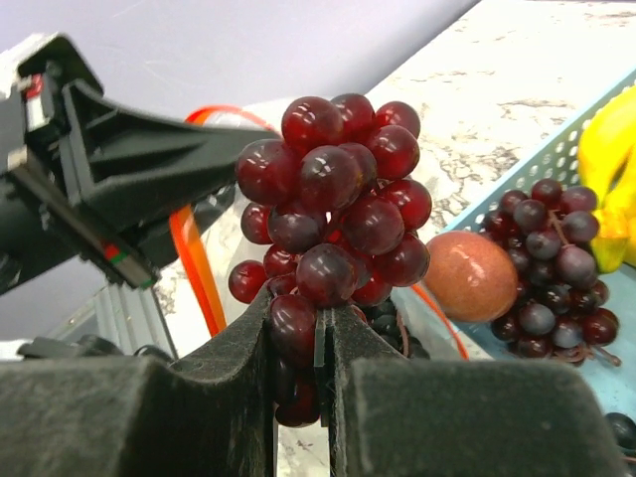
Question: How far away from the viewer does the spot at pixel x=145, y=263 sit (metres)? Roughly is fine. Format: JSON
Answer: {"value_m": 0.17}

Question: From where this photo was taken, how far away is the spot at pixel x=146, y=229 (metres)? Roughly is fine. Format: JSON
Answer: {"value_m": 0.17}

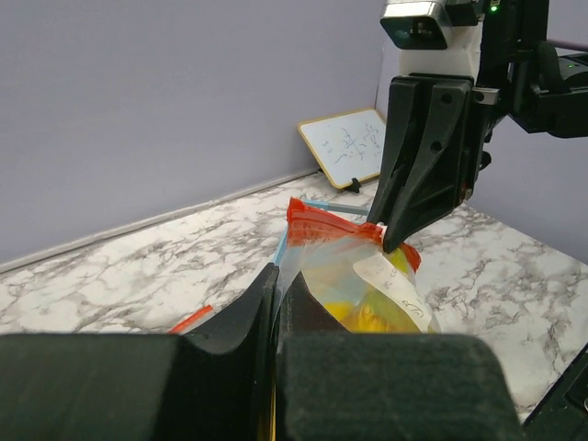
Question: How far away from the viewer does the spot at pixel x=328, y=200 sit (metres)? Roughly is fine. Format: JSON
Answer: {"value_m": 0.91}

Question: From where this photo was taken, how far away is the spot at pixel x=221, y=126 (metres)? Roughly is fine. Format: JSON
Answer: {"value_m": 0.83}

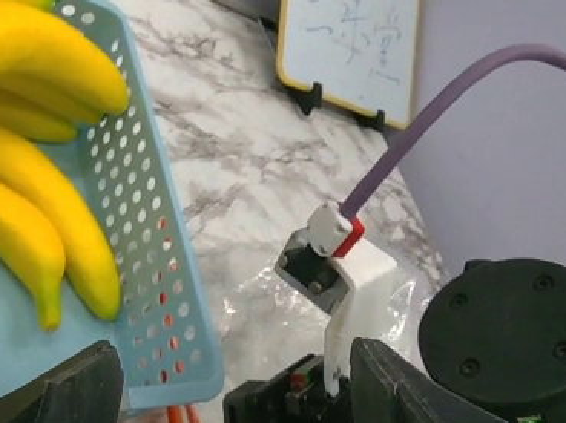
Question: How far away from the viewer does the spot at pixel x=332, y=5 sit (metres)? Roughly is fine. Format: JSON
Answer: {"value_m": 0.77}

Question: From where this photo was taken, how far away is the spot at pixel x=408, y=406 (metres)? Roughly is fine. Format: JSON
Answer: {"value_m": 0.10}

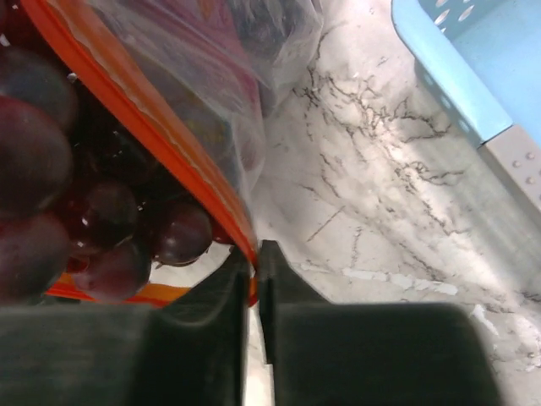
Question: How far away from the viewer does the spot at pixel x=455, y=256 sit (metres)? Roughly is fine. Format: JSON
Answer: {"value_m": 0.18}

Question: From where this photo was taken, how far away is the spot at pixel x=112, y=285 (metres)? Roughly is fine. Format: JSON
Answer: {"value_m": 0.10}

